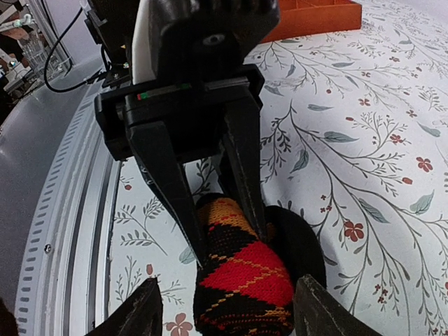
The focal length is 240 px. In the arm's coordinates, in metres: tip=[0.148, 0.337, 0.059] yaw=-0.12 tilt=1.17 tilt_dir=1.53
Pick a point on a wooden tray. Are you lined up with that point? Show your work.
Wooden tray: pixel (304, 17)
Going straight down, the gripper lands at: (230, 289)
Offset right in the image ≈ 0.136 m
Offset up in the image ≈ 0.370 m
Image right, in the arm's axes = (cos(yaw), sin(yaw)) = (cos(-0.12), sin(-0.12)) = (0.993, -0.120)
Image up, in the arm's axes = (-sin(yaw), cos(yaw)) = (0.120, 0.993)
Move = offset right × image right + offset up × image up = 0.136 × (0.993, -0.120) + 0.370 × (0.120, 0.993) = (0.179, 0.351) m
Goal = tip + move = (0.148, 0.337) + (0.179, 0.351) = (0.327, 0.688) m
Distance to move = √(0.179² + 0.351²) = 0.394 m
Lined up (within 0.02 m)? 0.394 ≥ 0.02, so no
